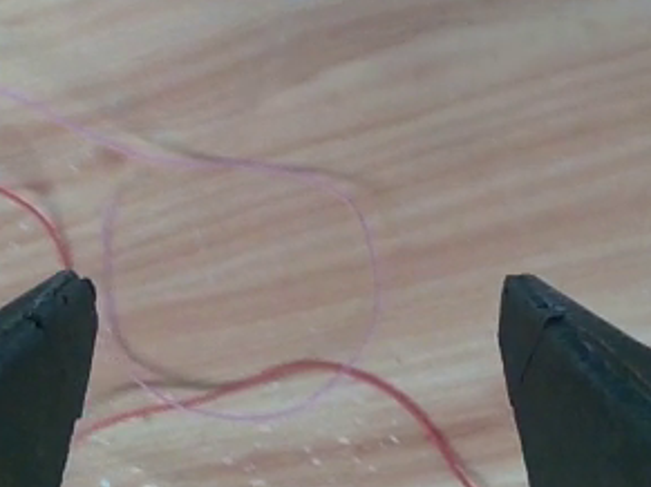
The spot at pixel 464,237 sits 0.279 meters from the camera.
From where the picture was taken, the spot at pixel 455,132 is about 0.281 meters away.
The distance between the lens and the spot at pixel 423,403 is 0.278 meters.
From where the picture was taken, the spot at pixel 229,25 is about 0.295 meters away.
